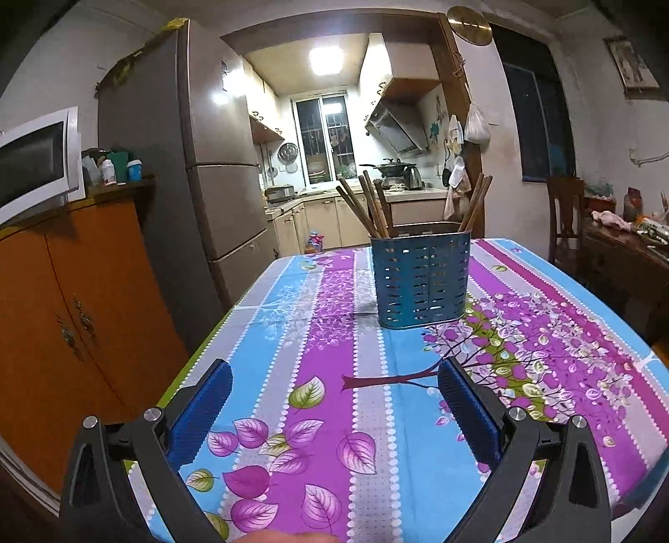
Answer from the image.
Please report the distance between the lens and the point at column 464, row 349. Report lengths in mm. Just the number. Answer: 307
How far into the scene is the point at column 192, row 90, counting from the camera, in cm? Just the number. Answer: 61.6
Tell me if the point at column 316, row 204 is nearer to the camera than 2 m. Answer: nope
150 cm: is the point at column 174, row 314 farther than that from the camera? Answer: nope
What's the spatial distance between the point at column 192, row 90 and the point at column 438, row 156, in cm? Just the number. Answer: 188.3
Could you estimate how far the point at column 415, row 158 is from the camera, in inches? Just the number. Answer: 92.6
